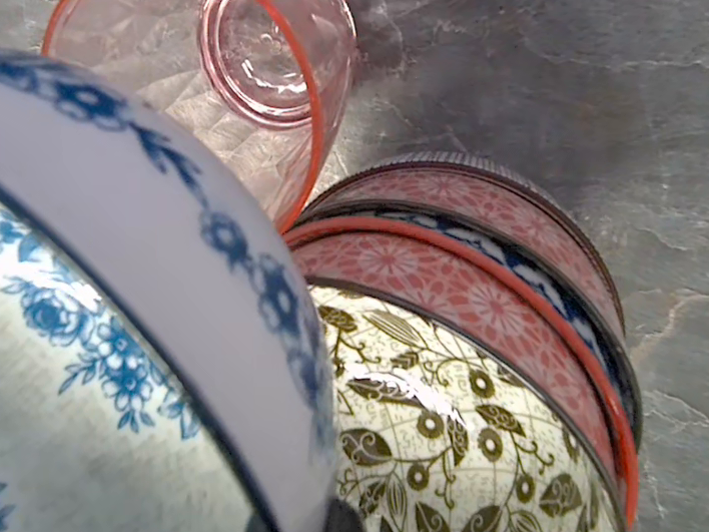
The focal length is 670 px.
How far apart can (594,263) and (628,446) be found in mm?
48

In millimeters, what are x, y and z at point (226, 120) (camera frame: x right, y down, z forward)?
(-53, -57, 269)

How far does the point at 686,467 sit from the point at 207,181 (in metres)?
0.270

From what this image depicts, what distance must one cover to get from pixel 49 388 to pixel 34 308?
0.68 inches

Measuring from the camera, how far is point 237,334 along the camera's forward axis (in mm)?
81

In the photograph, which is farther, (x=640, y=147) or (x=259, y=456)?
(x=640, y=147)

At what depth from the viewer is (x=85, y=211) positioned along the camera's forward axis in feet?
0.236

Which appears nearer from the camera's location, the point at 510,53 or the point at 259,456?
the point at 259,456

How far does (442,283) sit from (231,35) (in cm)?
14.7

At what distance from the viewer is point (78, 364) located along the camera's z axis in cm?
15.3

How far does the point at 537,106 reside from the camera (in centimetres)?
24.2

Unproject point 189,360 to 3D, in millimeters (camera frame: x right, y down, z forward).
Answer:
(-18, 9, 75)

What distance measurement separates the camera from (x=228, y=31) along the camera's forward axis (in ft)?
0.825

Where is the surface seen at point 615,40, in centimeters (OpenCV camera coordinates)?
(8.6, -7.2, 22.6)

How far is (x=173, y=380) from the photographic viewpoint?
0.074 metres

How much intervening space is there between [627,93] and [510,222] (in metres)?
0.090

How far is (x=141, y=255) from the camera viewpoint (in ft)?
0.245

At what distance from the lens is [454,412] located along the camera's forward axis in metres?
0.232

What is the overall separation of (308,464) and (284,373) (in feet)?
0.036

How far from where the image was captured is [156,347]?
73mm
